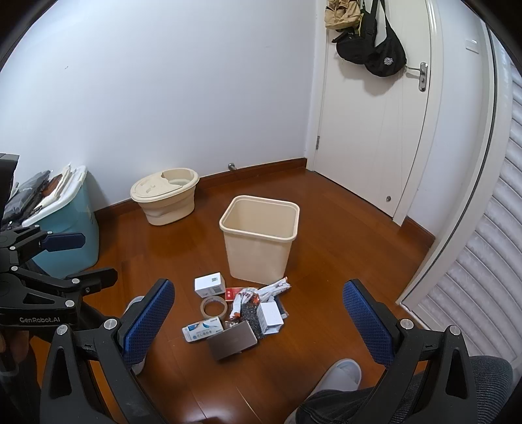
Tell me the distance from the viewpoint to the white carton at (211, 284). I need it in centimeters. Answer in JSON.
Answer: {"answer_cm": 64.3}
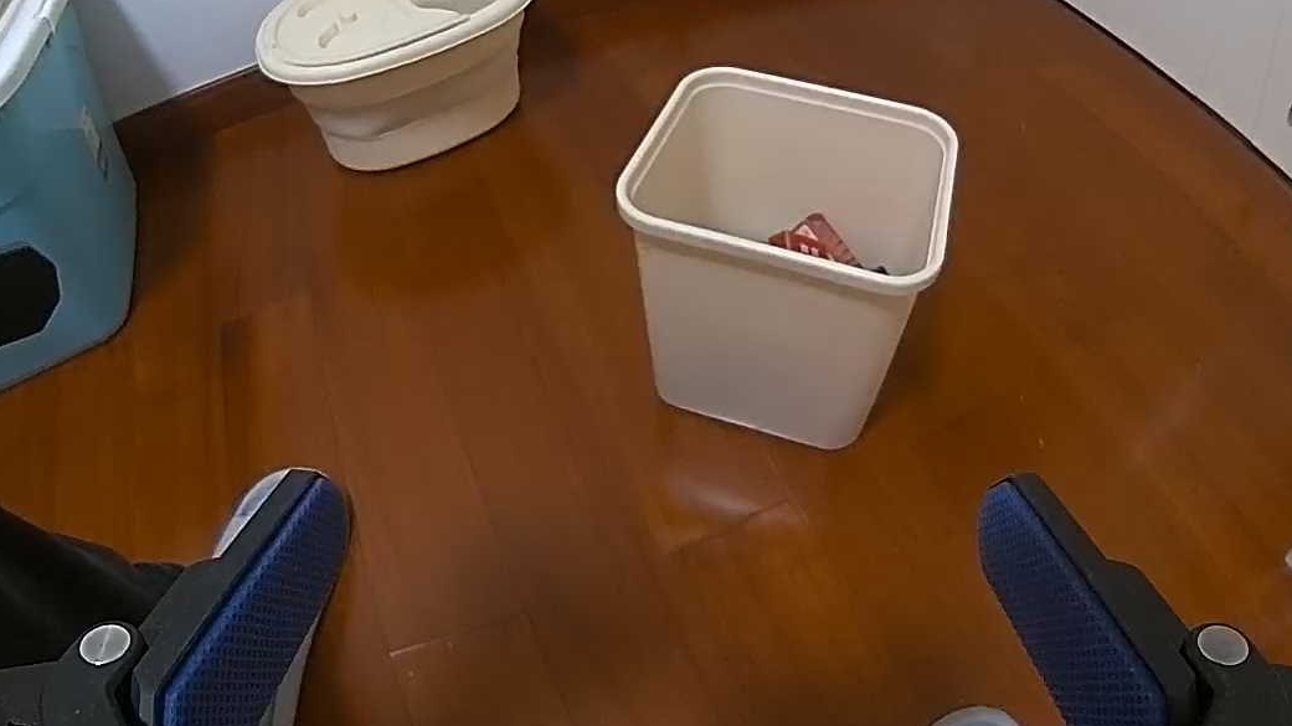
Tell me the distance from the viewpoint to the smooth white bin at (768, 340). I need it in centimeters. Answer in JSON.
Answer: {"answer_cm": 58.4}
